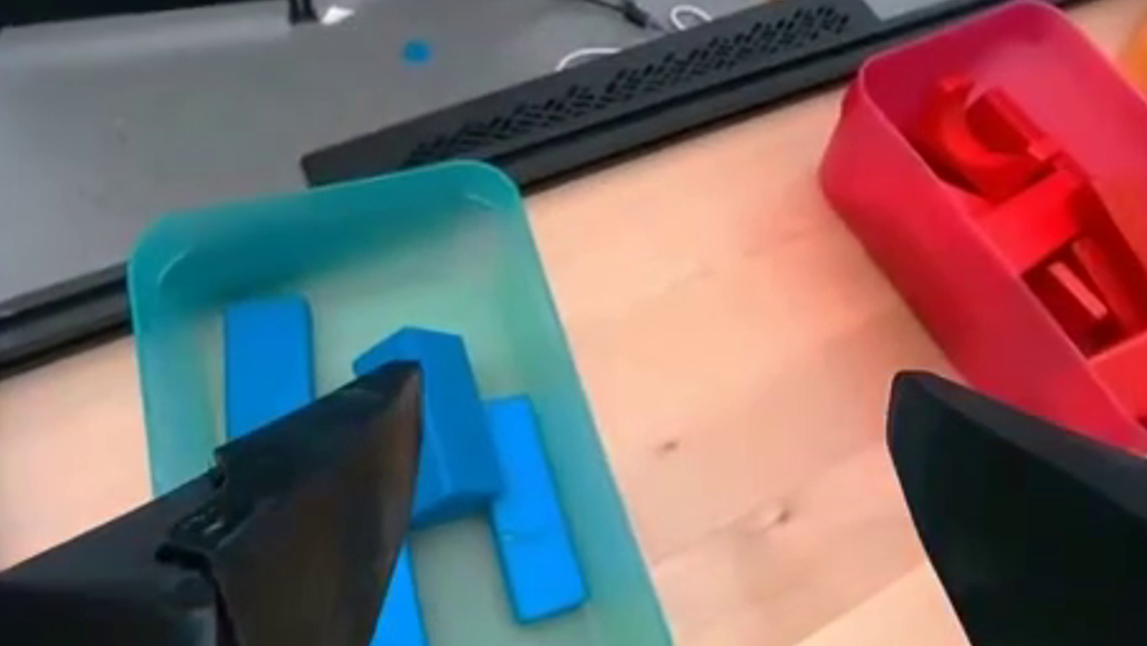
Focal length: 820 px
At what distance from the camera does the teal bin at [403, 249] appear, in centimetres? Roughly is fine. Around 32 cm.
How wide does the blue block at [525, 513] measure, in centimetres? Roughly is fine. Best guess: 2 cm.
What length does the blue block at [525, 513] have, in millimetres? It's 75 mm long.
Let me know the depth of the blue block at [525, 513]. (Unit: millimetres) I'd say 281 mm.
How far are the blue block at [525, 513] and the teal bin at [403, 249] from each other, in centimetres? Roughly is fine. Approximately 11 cm.
